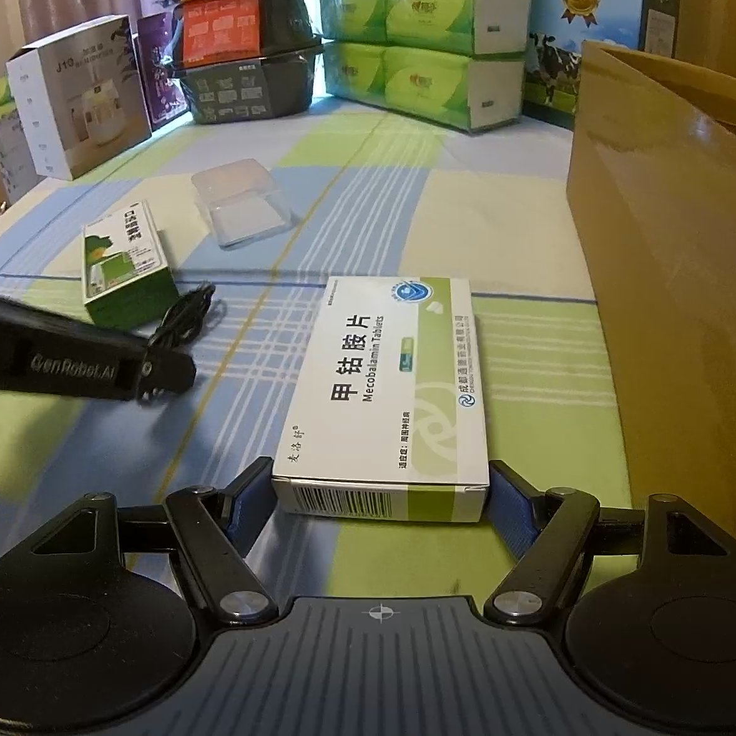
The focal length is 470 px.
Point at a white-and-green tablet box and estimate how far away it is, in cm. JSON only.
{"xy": [394, 387], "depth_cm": 15.2}
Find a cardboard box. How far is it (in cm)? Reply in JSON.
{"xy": [725, 299], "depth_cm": 9.8}
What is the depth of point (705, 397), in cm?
10.8
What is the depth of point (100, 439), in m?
0.189
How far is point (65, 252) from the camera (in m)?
0.324
